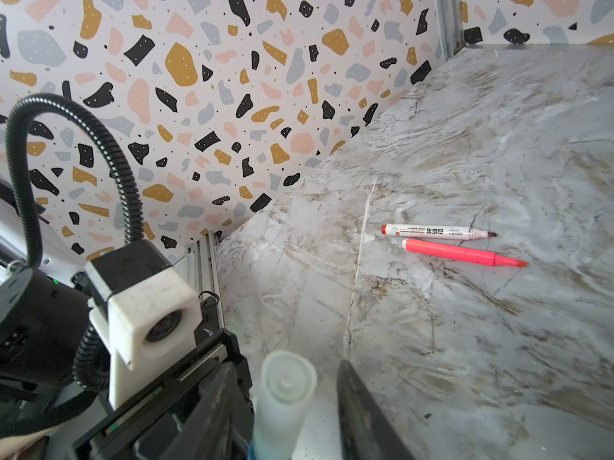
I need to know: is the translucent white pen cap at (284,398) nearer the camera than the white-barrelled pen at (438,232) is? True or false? True
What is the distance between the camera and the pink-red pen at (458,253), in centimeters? The depth is 31.7cm.
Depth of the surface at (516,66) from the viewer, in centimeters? Maybe 47.9cm.
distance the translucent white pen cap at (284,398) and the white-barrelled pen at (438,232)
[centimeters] The distance is about 32.5cm.
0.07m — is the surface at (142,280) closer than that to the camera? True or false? False
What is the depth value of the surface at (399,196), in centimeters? Somewhere near 42.7cm.
